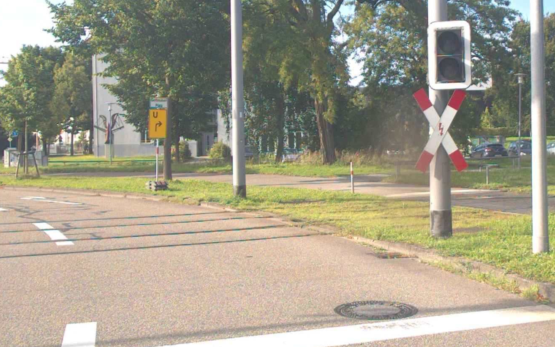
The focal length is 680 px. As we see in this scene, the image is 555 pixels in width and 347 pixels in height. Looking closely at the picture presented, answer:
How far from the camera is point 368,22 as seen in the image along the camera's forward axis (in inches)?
1465

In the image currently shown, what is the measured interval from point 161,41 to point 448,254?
52.8ft

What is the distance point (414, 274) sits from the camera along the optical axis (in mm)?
8069

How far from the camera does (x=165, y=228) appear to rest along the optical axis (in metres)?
13.2

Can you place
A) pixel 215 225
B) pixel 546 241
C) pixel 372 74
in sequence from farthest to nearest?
pixel 372 74
pixel 215 225
pixel 546 241

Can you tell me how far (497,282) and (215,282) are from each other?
315 centimetres

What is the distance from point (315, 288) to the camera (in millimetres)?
7442

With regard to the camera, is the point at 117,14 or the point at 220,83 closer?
the point at 117,14

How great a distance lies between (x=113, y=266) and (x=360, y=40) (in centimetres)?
2952

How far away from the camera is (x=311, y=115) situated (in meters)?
40.8

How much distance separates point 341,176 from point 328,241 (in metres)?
17.0

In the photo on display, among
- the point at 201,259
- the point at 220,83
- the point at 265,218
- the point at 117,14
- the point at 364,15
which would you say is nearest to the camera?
the point at 201,259

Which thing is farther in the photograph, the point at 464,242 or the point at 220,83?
the point at 220,83

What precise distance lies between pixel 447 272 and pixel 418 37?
1070 inches

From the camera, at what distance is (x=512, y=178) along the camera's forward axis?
23.1 m

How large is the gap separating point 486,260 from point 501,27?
3047cm

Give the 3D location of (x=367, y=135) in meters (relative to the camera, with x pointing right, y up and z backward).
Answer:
(5.52, 2.20, -41.39)

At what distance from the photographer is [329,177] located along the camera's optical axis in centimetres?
2745

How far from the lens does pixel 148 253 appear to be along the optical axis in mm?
10042

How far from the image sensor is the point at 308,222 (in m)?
13.6

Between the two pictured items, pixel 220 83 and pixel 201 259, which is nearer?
pixel 201 259

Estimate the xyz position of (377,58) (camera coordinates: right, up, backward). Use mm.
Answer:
(5386, 5876, -36144)

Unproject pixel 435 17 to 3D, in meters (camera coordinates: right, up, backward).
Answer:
(8.38, 7.91, -35.42)
